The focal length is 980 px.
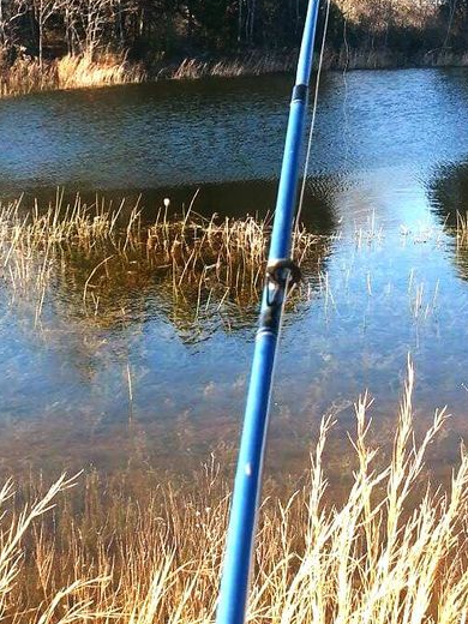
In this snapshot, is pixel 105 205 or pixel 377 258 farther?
pixel 105 205

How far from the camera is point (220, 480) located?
20.6ft

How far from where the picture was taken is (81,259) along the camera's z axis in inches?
476

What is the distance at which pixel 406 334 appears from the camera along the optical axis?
9.18 metres

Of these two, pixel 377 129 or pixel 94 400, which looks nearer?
pixel 94 400

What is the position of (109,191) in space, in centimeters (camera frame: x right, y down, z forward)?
(-208, -202, 1608)

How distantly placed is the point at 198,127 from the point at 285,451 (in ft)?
54.3

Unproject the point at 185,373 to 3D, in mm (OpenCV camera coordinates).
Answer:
(-420, 515, 8327)

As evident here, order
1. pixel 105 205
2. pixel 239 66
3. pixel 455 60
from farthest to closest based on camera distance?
1. pixel 455 60
2. pixel 239 66
3. pixel 105 205

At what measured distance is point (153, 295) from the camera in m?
10.7

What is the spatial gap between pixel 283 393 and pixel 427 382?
3.89 ft

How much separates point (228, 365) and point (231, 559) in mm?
6971

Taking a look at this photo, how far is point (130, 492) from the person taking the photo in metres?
6.11

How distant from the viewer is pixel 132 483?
6.26 m

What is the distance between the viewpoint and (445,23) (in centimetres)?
4581

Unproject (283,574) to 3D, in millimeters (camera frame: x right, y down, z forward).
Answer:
(179, 968, 3734)

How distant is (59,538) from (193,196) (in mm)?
10604

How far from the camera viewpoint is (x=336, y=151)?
20.3 metres

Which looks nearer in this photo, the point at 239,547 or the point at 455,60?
the point at 239,547

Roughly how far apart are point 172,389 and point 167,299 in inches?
107

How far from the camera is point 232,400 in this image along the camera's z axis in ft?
25.4

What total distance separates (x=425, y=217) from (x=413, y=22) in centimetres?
3350

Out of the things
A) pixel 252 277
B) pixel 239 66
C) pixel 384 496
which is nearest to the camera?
pixel 384 496
